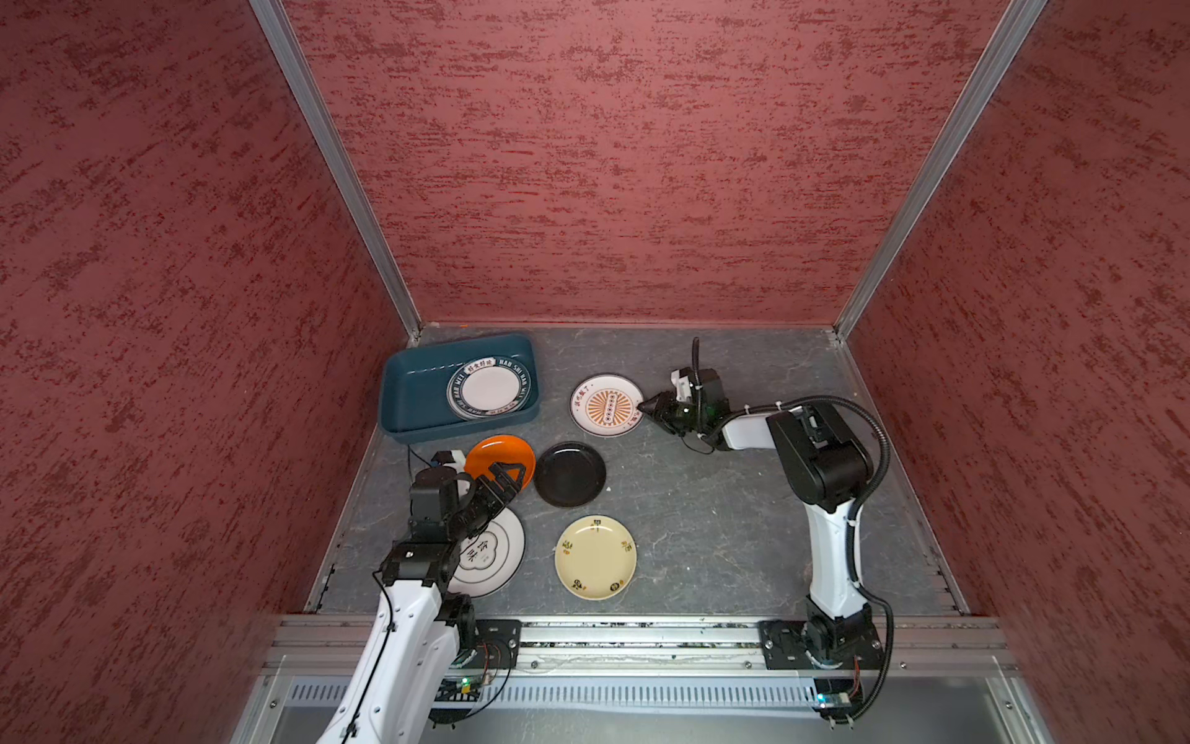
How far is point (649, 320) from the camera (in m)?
1.278
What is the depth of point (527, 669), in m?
0.735
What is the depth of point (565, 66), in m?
0.787
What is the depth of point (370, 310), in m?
1.071
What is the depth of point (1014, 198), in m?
0.763
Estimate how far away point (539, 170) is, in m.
0.935
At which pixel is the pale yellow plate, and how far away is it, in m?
(596, 556), 0.847 m
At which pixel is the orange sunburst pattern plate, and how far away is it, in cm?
(603, 405), 106.8 cm
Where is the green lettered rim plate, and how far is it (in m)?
(490, 387), 1.070 m
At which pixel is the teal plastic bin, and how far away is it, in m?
(416, 405), 1.067 m
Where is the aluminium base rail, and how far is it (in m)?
(908, 644), 0.772 m
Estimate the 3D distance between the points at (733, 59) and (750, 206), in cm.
29.9
